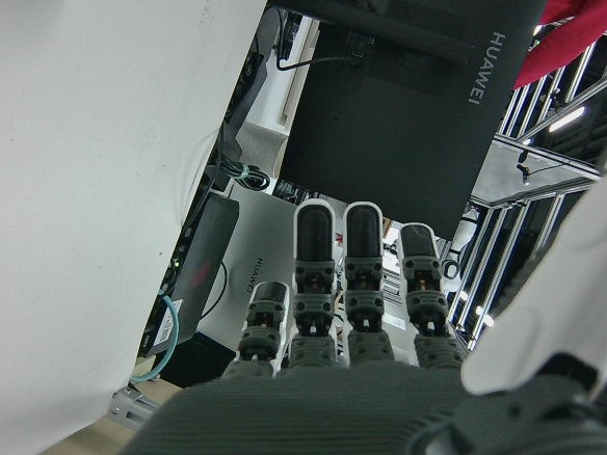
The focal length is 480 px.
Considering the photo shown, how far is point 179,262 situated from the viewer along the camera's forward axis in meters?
0.704

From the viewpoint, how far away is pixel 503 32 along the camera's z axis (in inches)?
27.60

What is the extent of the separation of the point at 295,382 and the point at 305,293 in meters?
0.097

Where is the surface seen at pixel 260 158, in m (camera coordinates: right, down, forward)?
(-0.076, -0.122, 0.852)

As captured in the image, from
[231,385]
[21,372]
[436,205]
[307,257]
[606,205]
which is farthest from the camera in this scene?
[436,205]

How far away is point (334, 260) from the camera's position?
0.653 ft

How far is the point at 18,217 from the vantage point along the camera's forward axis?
1.104 feet

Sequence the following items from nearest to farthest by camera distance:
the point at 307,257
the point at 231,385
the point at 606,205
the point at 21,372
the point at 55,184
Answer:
1. the point at 606,205
2. the point at 231,385
3. the point at 307,257
4. the point at 55,184
5. the point at 21,372

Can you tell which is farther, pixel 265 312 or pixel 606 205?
pixel 265 312

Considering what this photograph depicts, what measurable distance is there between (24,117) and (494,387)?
32.4cm

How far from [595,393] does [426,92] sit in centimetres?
72.1

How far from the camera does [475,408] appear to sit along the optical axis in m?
0.081

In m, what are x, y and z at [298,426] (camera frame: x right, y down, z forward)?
(-0.001, 0.035, 0.085)

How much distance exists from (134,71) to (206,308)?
0.640 m

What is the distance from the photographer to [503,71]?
70.8 centimetres

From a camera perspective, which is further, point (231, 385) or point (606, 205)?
point (231, 385)

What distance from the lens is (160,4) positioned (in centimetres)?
39.7

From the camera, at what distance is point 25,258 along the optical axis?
1.175ft

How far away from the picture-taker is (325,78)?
0.788 meters

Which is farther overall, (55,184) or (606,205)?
(55,184)

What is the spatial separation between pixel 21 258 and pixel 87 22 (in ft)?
0.568

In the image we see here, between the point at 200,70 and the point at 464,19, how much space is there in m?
0.433

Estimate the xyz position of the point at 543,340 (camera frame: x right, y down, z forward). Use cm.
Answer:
(3.9, 1.9, 7.8)
